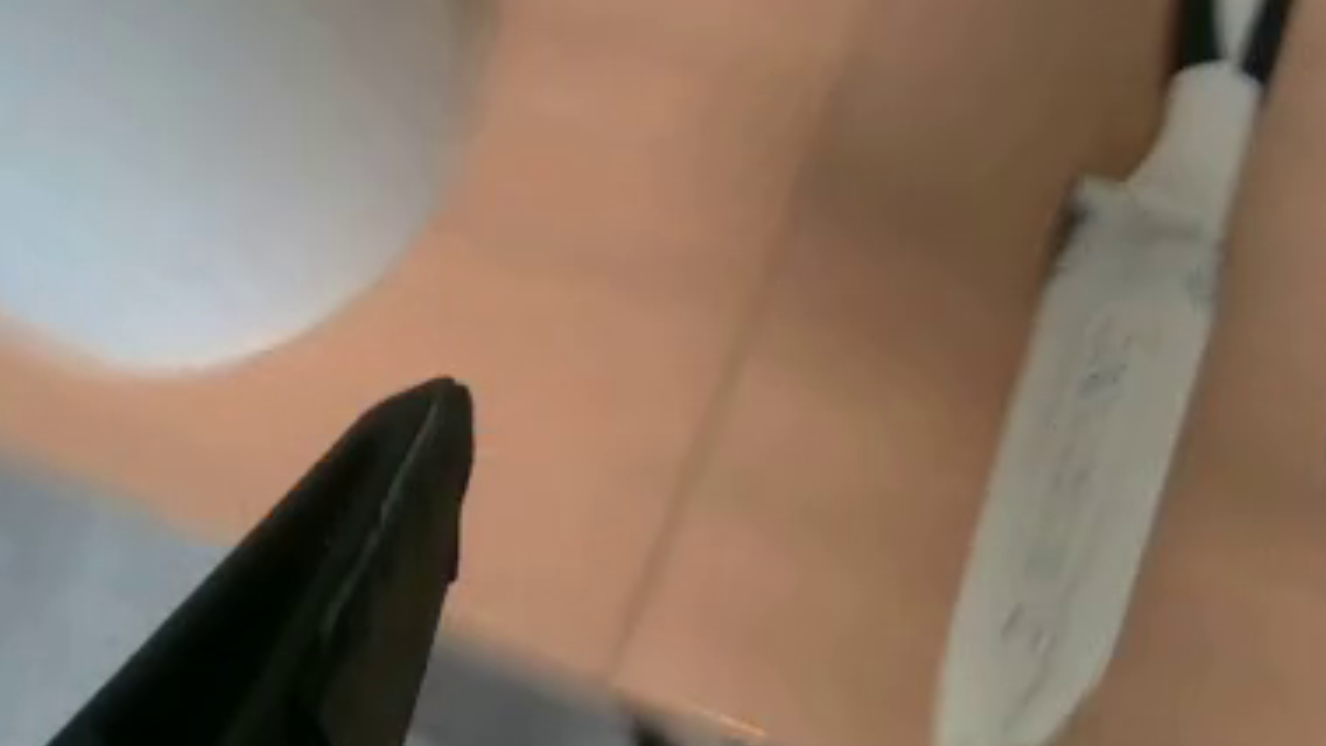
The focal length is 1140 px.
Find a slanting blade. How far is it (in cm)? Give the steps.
Position in the image: (1117, 348)
Opposite edges: (1048, 289), (1206, 336)
Span in pixels = √((1206 - 1048)² + (336 - 289)²) = 165 px
Physical span ≈ 4.3 cm
Distance from the camera = focal length × physical span / span in pixels = 1140 × 4.3 / 165 = 29.7 cm
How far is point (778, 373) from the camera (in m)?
0.313
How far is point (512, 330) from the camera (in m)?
0.320
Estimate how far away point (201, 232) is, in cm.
26.9
